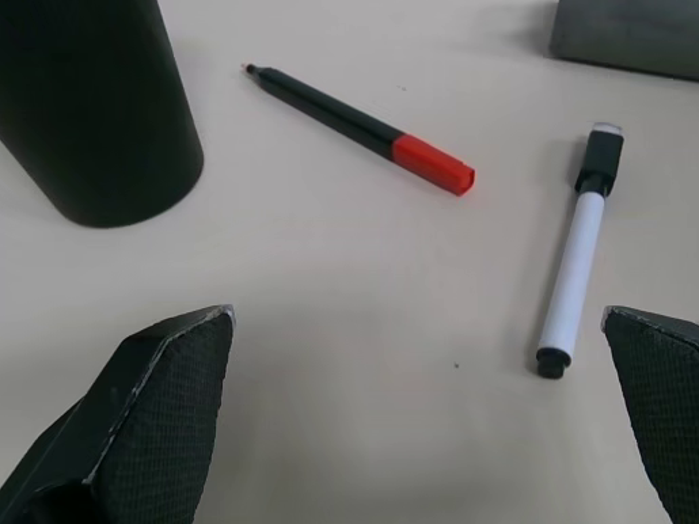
Q: Of the spot at pixel (492,221) and the spot at pixel (253,103), which is a longer way from the camera?
A: spot at pixel (253,103)
Q: Which one's further back, the spot at pixel (167,110) or the spot at pixel (650,2)?
A: spot at pixel (650,2)
Q: I'd like the distance from the camera to the spot at pixel (268,116). I need it in centimetres. Round it. Leave out the unit.
A: 22
Q: Give me the range from the camera to the spot at pixel (696,490). I need it in centimetres. Round it. Leave out the unit.
A: 7
Q: Along the viewing direction, how far away is the spot at pixel (25,150) in centimetres? Round it. Leave out the unit.
A: 17
Q: Give the 3D distance separating the spot at pixel (696,490) and the spot at pixel (167,110). I need it in centimetres. Round it. Leave out the unit.
A: 17
